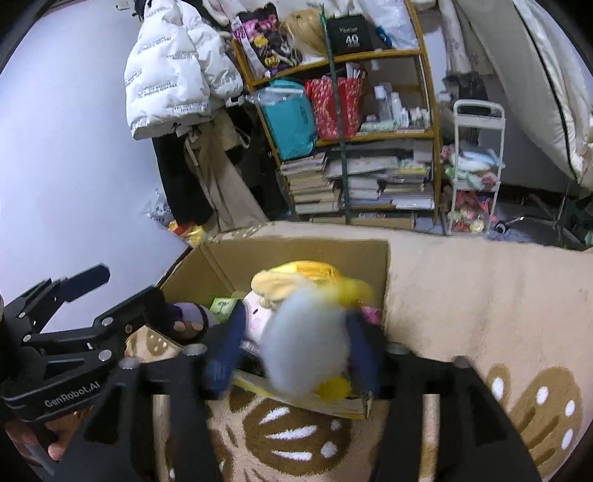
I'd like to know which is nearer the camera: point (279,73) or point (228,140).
Depth-wise, of point (279,73) and point (228,140), the nearer is point (279,73).
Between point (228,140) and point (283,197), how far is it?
Going straight from point (283,197) to point (228,140) covers 386 millimetres.
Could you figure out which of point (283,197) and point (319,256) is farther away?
Between point (283,197) and point (319,256), the one lying at greater depth is point (283,197).
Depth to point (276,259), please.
The depth of point (276,259) is 264 millimetres.
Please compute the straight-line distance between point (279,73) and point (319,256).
Measured in 3D, the distance from point (279,73) to point (319,256) is 806 millimetres.
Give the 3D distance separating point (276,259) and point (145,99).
The real-world distance between point (276,259) and point (145,99) is approximately 671 millimetres.
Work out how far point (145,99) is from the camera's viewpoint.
Point (145,99) is at a depth of 487 millimetres.
